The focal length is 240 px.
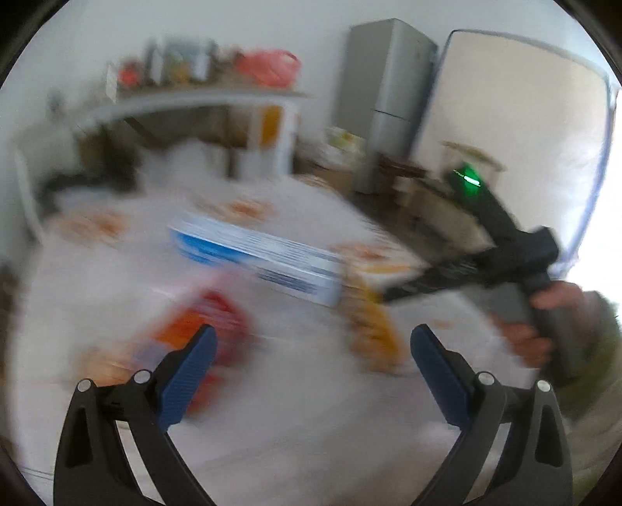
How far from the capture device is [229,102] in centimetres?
63.1

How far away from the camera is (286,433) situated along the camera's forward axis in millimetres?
150

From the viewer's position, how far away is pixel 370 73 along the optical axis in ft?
4.82

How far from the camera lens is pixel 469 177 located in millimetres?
154

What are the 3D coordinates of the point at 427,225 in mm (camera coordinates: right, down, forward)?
(925, -292, 1729)

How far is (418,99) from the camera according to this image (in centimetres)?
154.3

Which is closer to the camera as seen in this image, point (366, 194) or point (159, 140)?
point (159, 140)

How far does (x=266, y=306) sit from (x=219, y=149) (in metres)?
1.29

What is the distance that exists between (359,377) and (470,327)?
0.605ft

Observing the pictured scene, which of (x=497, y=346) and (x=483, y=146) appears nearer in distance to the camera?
(x=497, y=346)

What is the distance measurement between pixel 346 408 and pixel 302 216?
0.34 m

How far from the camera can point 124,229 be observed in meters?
0.34

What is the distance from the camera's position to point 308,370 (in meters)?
0.20

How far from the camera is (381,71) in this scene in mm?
1361

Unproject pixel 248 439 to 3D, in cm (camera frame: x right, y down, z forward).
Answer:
(-4.7, 13.3, 14.0)

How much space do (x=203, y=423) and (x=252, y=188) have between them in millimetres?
494

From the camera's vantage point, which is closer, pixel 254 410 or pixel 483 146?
pixel 254 410
